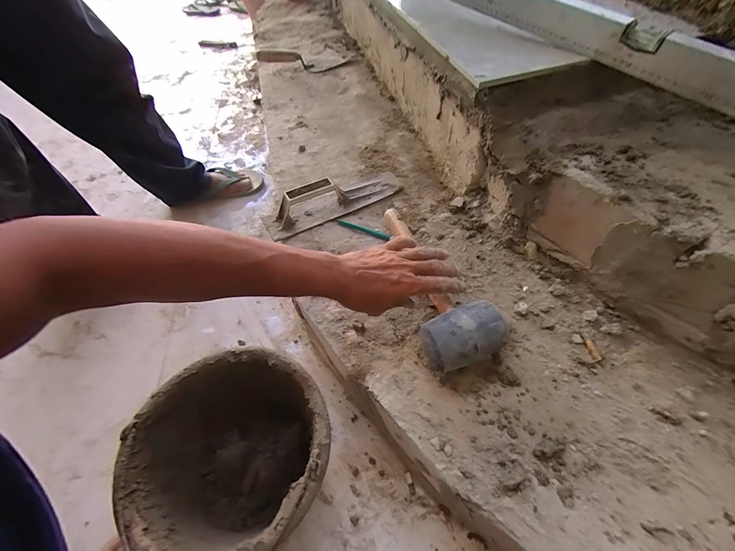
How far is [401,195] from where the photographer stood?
2.157 feet

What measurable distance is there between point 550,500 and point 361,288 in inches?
11.89

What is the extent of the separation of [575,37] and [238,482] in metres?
0.80

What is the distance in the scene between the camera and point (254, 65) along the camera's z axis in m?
1.45

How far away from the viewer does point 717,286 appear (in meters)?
0.36

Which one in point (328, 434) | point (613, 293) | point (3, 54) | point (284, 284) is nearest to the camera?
point (284, 284)

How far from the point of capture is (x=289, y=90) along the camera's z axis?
0.95 m

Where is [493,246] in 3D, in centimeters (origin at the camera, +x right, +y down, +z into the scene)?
(20.9, -4.8, 55.9)

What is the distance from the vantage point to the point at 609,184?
414mm

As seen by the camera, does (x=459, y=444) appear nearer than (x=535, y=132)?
Yes

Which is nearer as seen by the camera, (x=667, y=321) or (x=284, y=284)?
(x=284, y=284)

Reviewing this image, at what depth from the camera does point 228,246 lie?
1.057 ft

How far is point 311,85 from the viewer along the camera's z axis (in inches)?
38.59

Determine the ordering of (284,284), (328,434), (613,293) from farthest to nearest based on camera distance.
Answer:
(613,293)
(328,434)
(284,284)

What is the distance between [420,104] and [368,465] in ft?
2.35

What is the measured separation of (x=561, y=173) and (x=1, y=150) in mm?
802

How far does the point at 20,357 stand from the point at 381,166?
2.698ft

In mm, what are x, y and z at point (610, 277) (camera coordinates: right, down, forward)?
(328, 3, 455)

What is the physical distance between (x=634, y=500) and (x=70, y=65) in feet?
3.29

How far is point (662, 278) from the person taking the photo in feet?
1.32

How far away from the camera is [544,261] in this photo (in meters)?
0.52

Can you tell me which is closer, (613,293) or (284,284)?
(284,284)

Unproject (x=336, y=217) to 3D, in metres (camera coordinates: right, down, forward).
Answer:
(-0.058, -0.107, 0.626)
